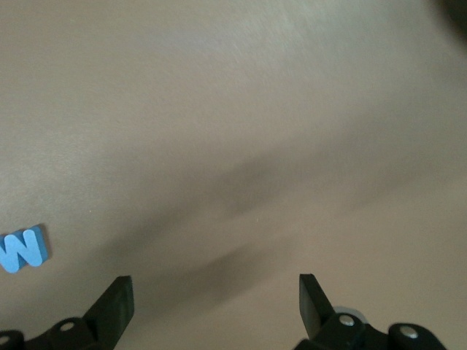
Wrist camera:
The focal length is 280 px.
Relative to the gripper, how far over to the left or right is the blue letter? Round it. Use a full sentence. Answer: The lateral move that lines the hand up with the blue letter is 16 centimeters to the left.
